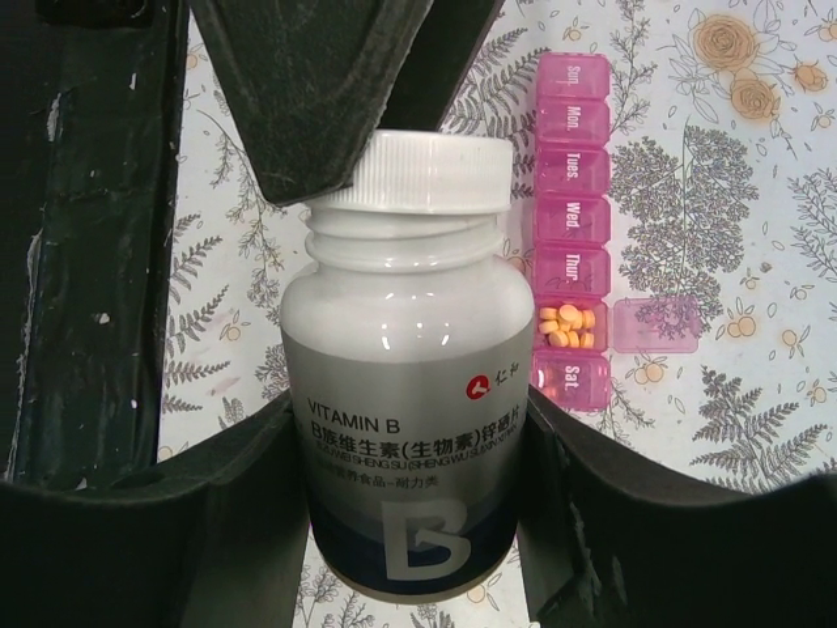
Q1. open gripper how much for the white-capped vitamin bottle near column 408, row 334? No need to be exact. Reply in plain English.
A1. A gripper closing on the white-capped vitamin bottle near column 408, row 334 needs an opening of about 5 cm.

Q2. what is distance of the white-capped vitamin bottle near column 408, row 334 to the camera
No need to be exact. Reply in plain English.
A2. The white-capped vitamin bottle near column 408, row 334 is at a depth of 8 cm.

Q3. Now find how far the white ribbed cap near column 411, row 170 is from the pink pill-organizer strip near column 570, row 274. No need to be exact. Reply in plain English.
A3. The actual distance between the pink pill-organizer strip near column 570, row 274 and the white ribbed cap near column 411, row 170 is close to 20 cm.

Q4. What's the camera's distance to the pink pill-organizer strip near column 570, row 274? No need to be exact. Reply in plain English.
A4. The pink pill-organizer strip near column 570, row 274 is at a depth of 27 cm.

